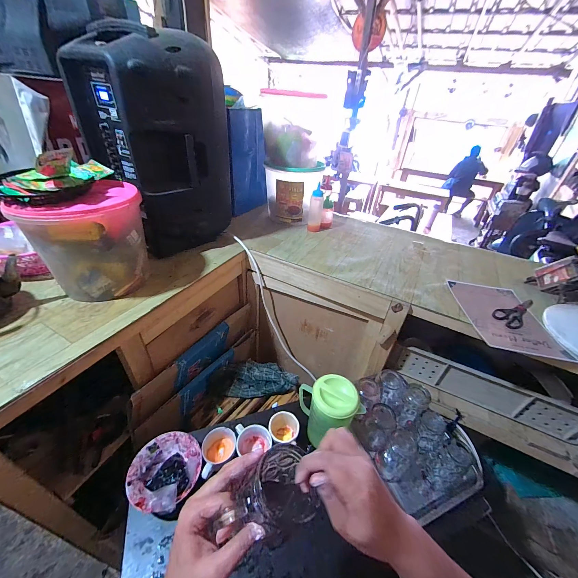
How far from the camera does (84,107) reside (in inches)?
27.60

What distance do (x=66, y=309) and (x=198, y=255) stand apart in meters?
0.40

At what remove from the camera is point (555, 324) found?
70.3 cm

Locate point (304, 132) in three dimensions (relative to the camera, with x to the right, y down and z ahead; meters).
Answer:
(0.058, -0.582, 0.961)

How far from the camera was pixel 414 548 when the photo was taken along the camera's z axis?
9.94 inches

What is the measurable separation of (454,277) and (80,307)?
3.690ft

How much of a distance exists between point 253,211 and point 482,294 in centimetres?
95.7

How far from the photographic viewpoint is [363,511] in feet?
0.77

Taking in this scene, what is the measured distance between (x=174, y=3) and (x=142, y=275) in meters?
1.18

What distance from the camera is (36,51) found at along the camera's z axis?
907 millimetres

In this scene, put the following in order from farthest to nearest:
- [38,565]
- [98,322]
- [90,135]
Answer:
[38,565]
[90,135]
[98,322]

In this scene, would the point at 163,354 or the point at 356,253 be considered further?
the point at 356,253

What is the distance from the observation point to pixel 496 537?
1.14m

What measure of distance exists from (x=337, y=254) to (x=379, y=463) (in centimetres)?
64.9

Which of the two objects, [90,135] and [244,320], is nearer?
[90,135]

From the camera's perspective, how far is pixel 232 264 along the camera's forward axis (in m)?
0.91

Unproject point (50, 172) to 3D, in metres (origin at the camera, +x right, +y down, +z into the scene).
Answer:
(-0.512, -0.251, 0.557)

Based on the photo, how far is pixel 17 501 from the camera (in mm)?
505

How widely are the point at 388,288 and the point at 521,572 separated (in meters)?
1.39

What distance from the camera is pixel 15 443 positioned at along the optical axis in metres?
0.64

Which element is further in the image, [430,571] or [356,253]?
[356,253]

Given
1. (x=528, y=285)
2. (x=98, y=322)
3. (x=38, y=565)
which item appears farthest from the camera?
(x=38, y=565)

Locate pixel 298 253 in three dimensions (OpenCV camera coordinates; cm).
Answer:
(3.4, -13.1, 94.8)
